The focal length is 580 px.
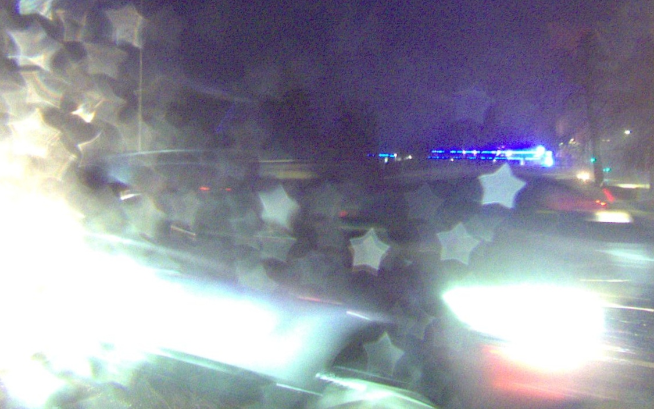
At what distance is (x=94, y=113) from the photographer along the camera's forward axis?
53413mm

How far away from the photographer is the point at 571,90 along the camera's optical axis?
104 feet

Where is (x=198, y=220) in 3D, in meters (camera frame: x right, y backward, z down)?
(-1.12, -4.99, 0.13)

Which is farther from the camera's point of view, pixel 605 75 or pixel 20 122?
pixel 20 122

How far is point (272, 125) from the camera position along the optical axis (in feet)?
139

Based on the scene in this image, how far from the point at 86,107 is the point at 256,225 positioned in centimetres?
5379

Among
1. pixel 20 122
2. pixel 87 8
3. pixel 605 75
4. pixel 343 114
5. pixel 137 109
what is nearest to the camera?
pixel 87 8

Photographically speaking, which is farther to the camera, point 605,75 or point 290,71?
point 290,71

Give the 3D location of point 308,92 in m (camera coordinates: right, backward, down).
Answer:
(-1.46, -44.25, -8.35)

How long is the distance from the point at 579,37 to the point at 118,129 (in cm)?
4335

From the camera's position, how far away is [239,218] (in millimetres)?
4460

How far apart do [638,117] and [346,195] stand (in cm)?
2948

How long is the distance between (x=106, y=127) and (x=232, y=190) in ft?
190

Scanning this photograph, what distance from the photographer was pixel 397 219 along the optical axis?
3.85 meters

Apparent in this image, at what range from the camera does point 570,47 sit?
31176 millimetres

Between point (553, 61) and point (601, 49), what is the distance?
8.10ft

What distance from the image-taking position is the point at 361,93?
41434mm

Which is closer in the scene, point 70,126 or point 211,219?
point 211,219

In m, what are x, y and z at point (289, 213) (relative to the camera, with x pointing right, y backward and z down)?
(-0.28, -4.23, 0.06)

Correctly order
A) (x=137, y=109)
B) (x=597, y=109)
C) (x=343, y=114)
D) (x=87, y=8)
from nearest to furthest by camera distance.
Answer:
(x=87, y=8)
(x=137, y=109)
(x=597, y=109)
(x=343, y=114)

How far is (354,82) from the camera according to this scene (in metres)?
41.2

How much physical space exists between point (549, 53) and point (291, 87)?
18.6m

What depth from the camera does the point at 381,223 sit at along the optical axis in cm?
378
